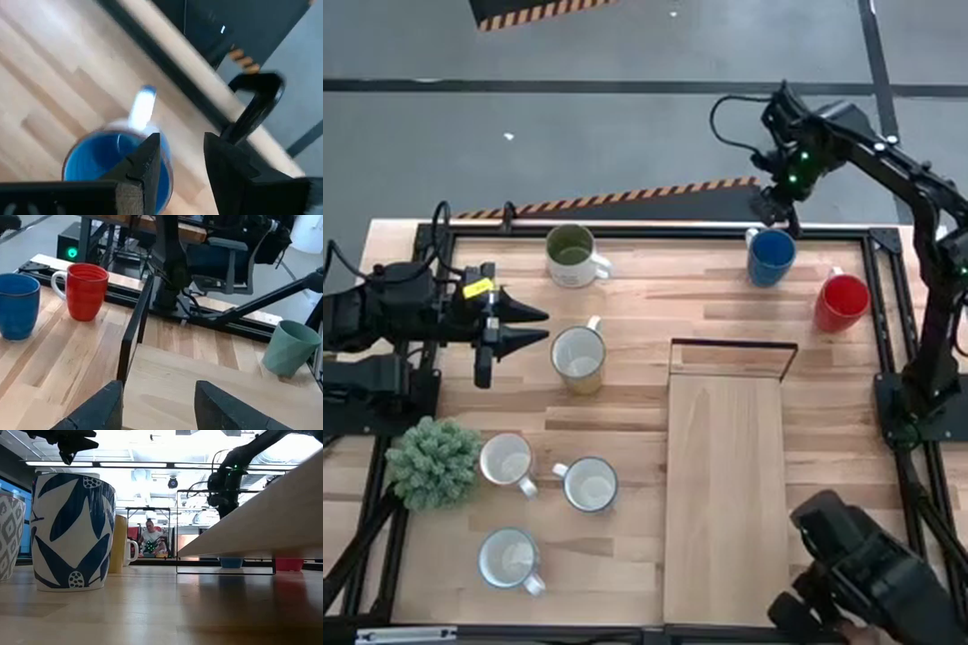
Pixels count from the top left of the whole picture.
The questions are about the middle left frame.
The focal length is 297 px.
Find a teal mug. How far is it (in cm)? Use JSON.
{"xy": [288, 348], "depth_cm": 60.0}
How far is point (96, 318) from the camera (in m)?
0.676
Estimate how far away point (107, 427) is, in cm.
7.3
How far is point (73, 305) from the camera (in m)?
0.631
